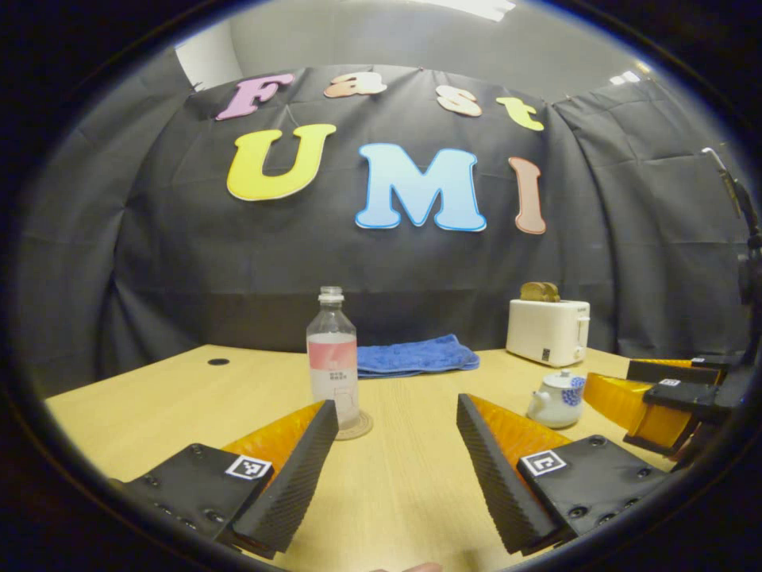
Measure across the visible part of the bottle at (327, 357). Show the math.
Real span ~ 6.0 cm
Endpoints: (308, 358), (356, 356)
Span in the image = sqrt((356 - 308)**2 + (358 - 356)**2) = 48 px
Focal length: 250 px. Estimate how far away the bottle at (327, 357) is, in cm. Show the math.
Depth = focal length * real span / span in the image = 250 * 6.0 / 48 = 31.2 cm
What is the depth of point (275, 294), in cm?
64.2
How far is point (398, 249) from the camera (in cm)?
66.3
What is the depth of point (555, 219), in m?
0.711
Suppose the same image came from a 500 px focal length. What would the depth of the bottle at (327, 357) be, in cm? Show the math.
Depth = focal length * real span / span in the image = 500 * 6.0 / 48 = 62.5 cm
